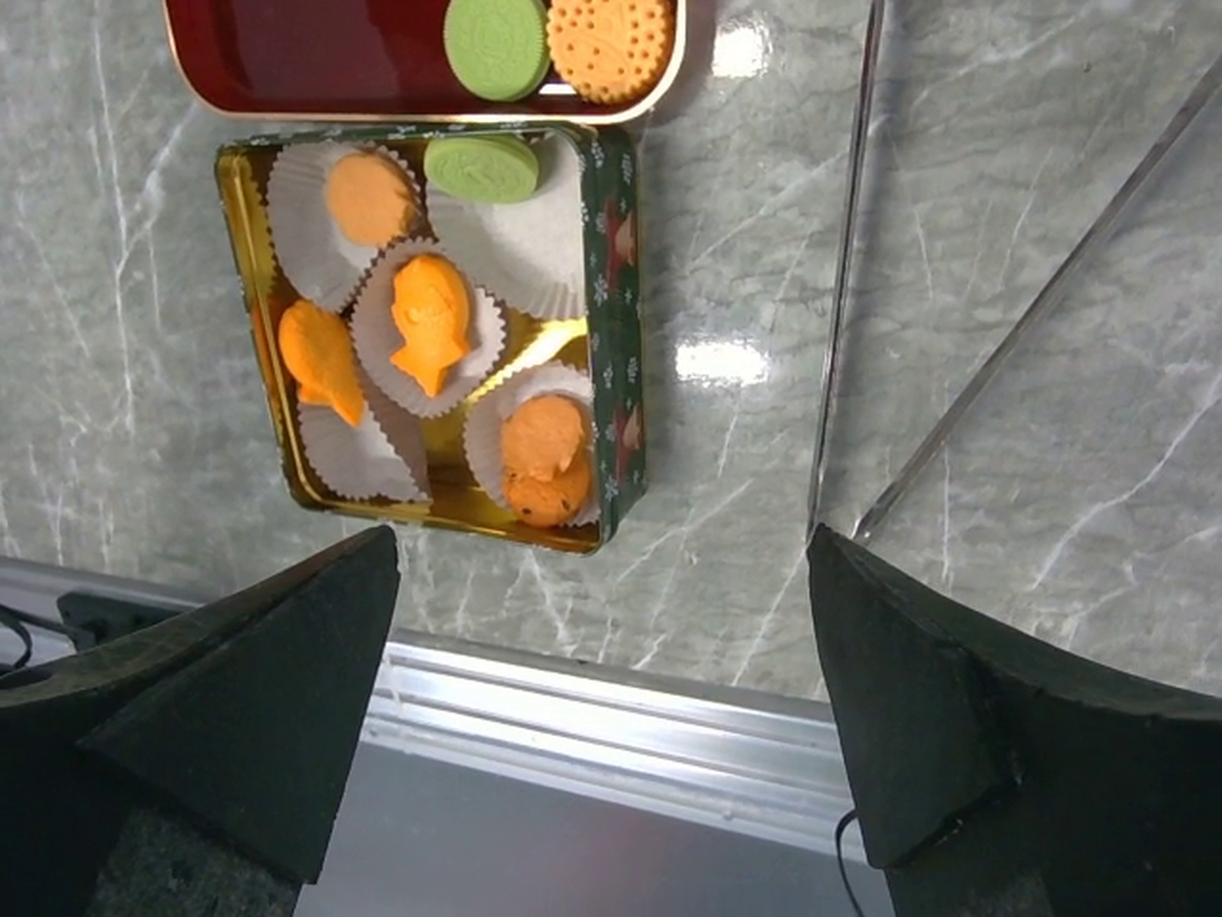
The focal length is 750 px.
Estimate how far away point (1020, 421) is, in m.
0.29
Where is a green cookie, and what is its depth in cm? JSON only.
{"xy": [493, 37], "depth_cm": 29.0}
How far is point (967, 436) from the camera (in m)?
0.30
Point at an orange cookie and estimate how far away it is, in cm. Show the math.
Pixel: (608, 46)
Edges: (550, 51), (671, 51)
Size in pixels = 671 − 550 = 121 px
Actual size ≈ 4.7 cm
Depth = focal length × actual size / size in pixels = 750 × 4.7 / 121 = 29.1 cm
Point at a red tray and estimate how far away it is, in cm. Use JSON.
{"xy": [260, 58], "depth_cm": 34.0}
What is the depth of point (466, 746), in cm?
47.8
